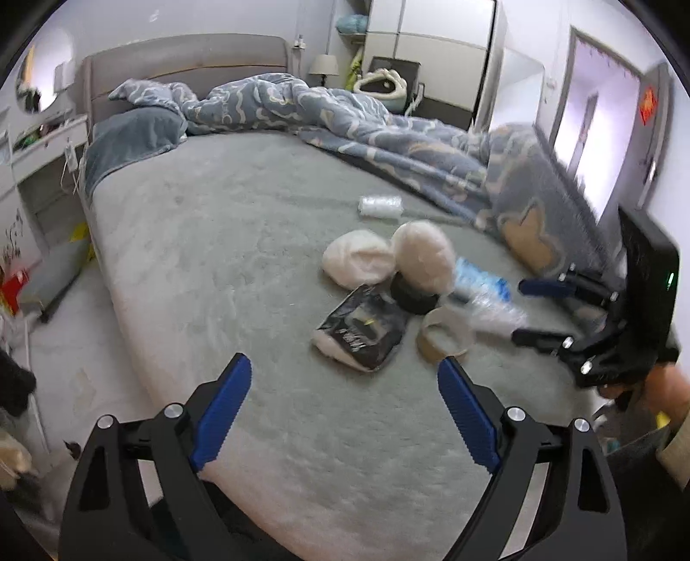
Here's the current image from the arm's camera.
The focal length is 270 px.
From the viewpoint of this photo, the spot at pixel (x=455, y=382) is 94 mm away.
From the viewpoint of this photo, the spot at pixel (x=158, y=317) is 217 mm away.
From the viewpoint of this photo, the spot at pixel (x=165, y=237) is 299 mm away.
